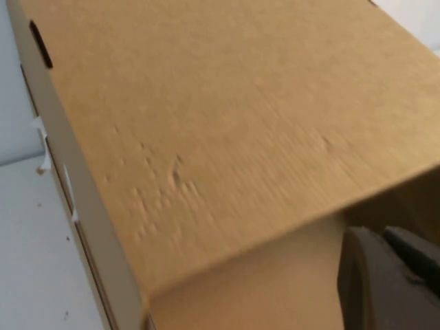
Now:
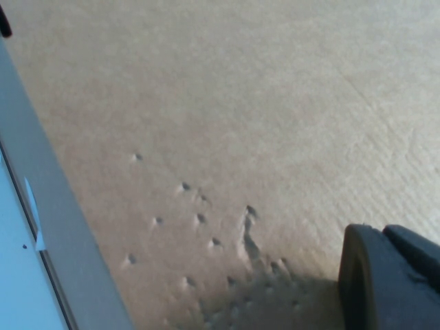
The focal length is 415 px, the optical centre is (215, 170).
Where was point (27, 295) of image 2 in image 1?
[68, 274]
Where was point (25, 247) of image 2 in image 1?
[68, 238]
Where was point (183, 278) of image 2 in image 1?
[134, 188]
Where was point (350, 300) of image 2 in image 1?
on the gripper
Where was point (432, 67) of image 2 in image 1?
[323, 83]
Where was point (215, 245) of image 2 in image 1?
[156, 175]
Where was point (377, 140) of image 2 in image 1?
[269, 126]
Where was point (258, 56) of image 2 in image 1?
[200, 79]
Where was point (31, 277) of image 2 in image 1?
[71, 261]
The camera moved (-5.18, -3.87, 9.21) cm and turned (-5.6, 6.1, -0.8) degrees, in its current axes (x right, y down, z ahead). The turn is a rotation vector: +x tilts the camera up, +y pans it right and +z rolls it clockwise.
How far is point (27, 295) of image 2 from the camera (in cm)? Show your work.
Match in image 1: (68, 274)
Lens distortion: small
Without the rotation = (68, 274) rotated by (5.6, -6.1, 0.8) degrees = (18, 233)
Shift in y = 233 − 295 = -62 px
Pixels from centre = 233 − 170 = 63 px
Depth = (focal length × move down − pixels from centre × move ahead) / shift = (415 × (-3.87) − 63 × 9.21) / (-62) = (-1606.05 − 580.23) / (-62) = -2186.28 / (-62) = 35.3 cm
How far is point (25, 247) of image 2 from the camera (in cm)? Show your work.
Match in image 1: (68, 238)
Lens distortion: small
Without the rotation = (68, 238) rotated by (5.6, -6.1, 0.8) degrees = (17, 197)
Shift in y = 197 − 247 = -50 px
Pixels from centre = 197 − 170 = 27 px
Depth = (focal length × move down − pixels from centre × move ahead) / shift = (415 × (-3.87) − 27 × 9.21) / (-50) = (-1606.05 − 248.67) / (-50) = -1854.72 / (-50) = 37.1 cm
